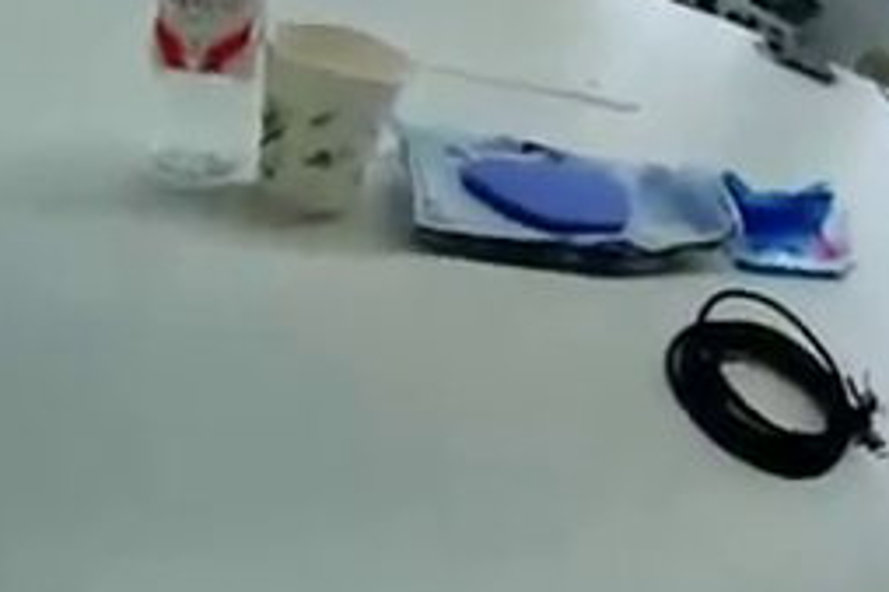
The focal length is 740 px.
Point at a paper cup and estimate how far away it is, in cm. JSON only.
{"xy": [327, 117], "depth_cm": 32.6}
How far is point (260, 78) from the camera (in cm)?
33.3
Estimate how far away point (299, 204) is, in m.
0.357
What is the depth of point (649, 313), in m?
0.389
